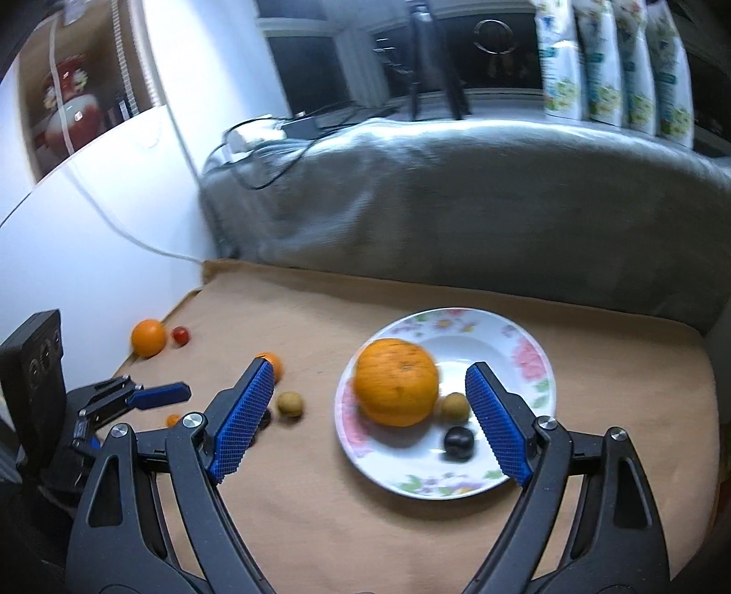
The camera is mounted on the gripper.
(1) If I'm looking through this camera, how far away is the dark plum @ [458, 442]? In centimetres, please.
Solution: around 17.6 centimeters
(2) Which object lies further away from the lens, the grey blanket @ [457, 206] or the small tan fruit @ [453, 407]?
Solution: the grey blanket
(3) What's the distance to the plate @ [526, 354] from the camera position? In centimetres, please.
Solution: around 21.0 centimeters
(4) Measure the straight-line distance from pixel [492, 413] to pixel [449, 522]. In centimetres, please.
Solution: around 14.1 centimeters
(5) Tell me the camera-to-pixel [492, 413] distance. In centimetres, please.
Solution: around 8.5 centimeters
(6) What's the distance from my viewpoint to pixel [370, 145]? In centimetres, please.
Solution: around 25.5 centimeters
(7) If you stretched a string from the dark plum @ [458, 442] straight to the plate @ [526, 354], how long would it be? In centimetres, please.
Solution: around 9.6 centimeters
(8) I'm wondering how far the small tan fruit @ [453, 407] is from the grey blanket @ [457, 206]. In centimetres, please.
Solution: around 17.5 centimeters
